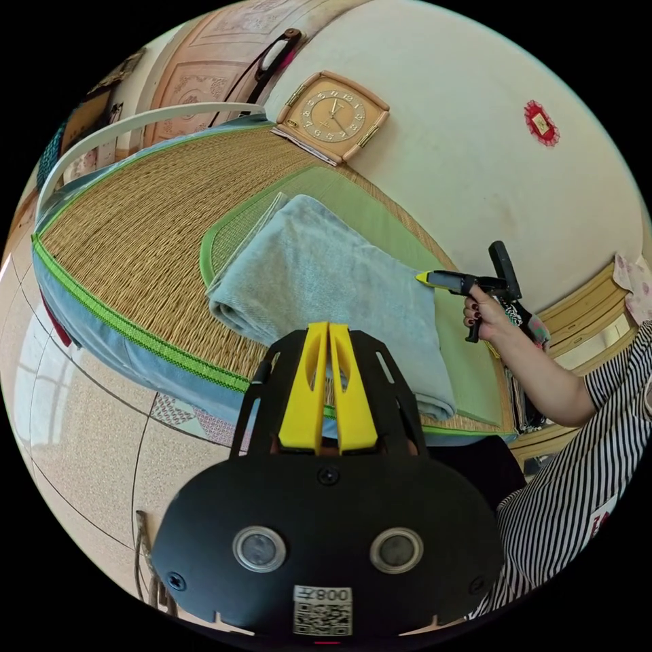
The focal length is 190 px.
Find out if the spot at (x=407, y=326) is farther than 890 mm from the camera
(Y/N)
N
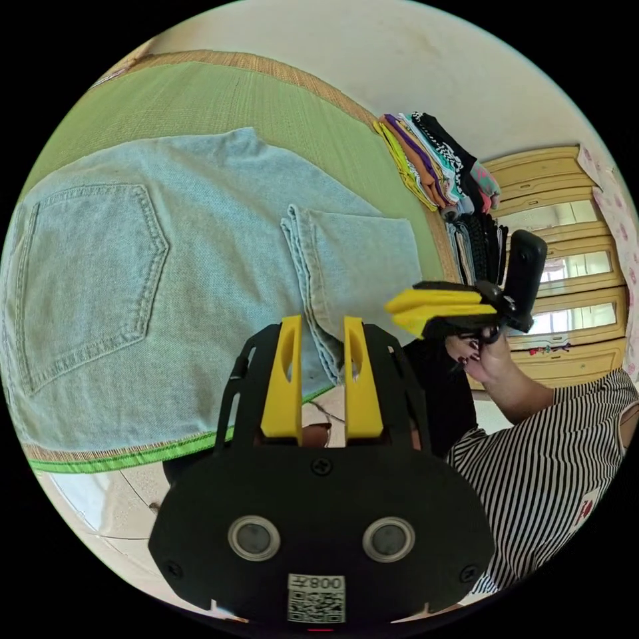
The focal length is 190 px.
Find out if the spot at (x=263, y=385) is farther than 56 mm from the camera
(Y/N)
Y
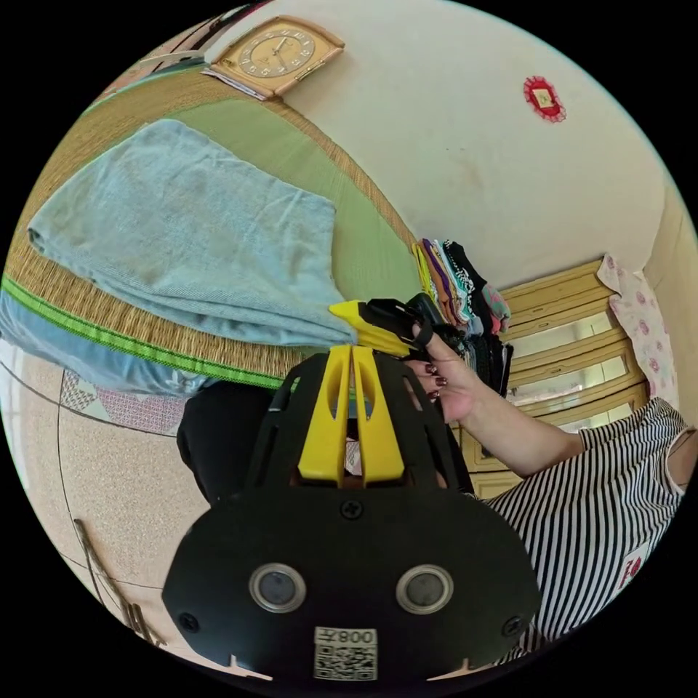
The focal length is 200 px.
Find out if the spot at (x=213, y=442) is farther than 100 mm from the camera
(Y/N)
Y
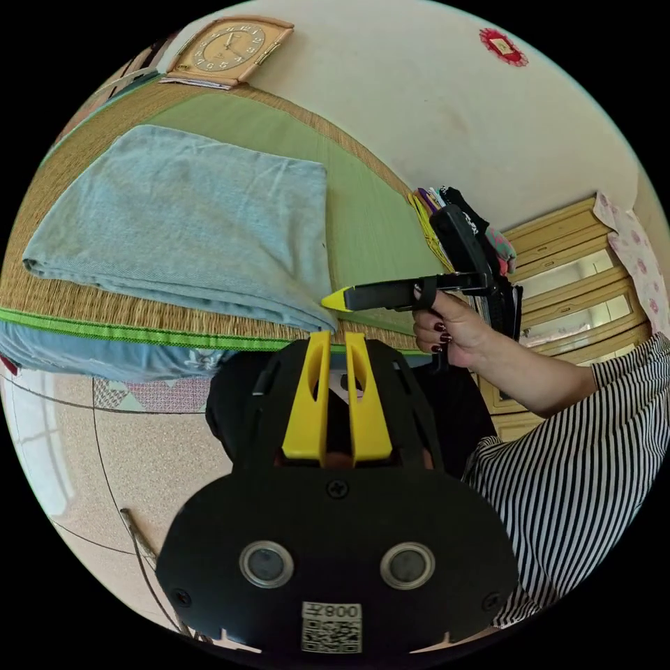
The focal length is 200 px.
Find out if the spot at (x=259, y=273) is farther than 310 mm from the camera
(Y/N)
N
